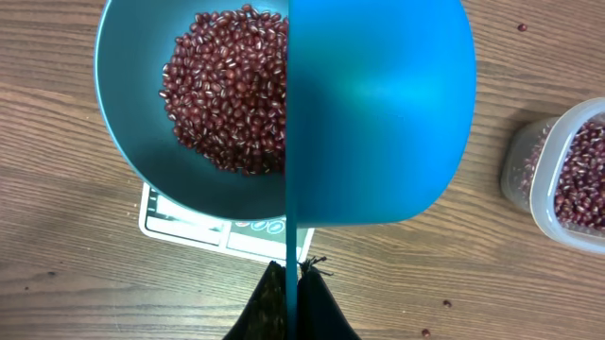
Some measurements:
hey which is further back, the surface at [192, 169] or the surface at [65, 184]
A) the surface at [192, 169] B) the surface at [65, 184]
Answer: B
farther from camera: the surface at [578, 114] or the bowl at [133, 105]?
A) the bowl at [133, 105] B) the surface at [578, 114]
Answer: B
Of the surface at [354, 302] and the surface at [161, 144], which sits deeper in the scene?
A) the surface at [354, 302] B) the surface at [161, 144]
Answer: A
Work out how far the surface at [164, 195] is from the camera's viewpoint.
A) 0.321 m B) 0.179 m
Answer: B
